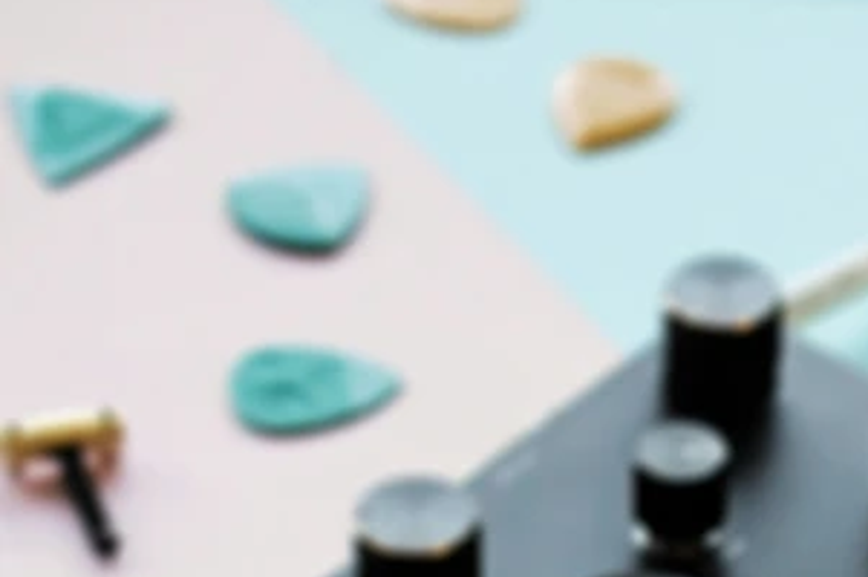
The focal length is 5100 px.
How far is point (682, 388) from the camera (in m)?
0.82
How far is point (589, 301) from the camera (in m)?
0.92
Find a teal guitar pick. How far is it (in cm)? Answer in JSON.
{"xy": [307, 388], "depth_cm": 89.1}
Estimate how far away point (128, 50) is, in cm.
96.9
